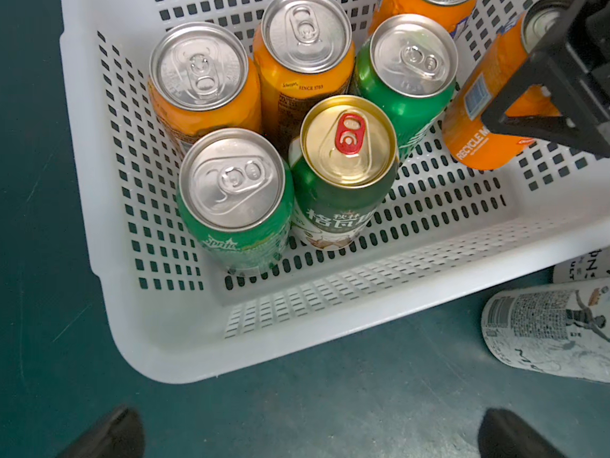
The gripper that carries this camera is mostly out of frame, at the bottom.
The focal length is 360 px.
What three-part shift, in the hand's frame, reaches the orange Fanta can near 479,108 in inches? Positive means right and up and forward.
(4.4, 1.7, 7.3)
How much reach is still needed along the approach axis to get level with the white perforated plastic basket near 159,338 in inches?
3.1
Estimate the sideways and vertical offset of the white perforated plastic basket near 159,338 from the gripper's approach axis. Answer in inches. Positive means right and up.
(-3.1, -1.8)
